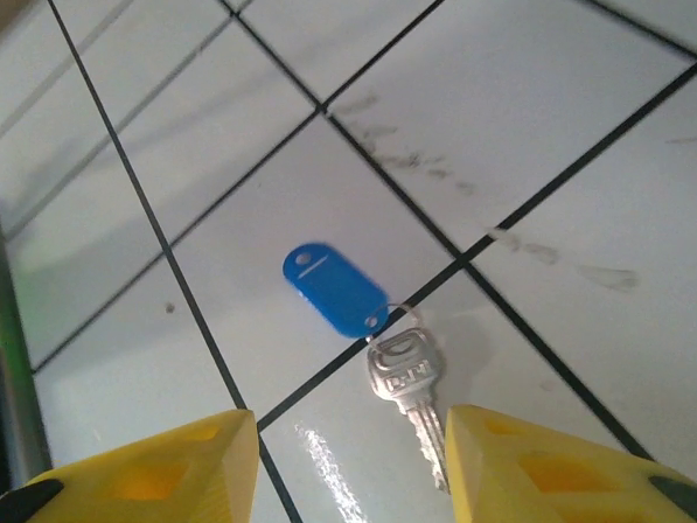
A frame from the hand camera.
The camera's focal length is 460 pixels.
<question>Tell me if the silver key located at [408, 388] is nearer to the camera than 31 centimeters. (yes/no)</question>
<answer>yes</answer>
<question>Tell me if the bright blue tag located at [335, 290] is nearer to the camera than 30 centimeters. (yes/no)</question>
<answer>yes</answer>
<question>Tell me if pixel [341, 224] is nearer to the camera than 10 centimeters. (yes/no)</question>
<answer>no</answer>
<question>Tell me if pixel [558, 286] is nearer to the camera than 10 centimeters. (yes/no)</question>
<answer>no</answer>
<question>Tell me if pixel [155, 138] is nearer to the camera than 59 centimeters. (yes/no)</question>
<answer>yes</answer>
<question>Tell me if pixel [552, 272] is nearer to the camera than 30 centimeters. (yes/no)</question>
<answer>yes</answer>
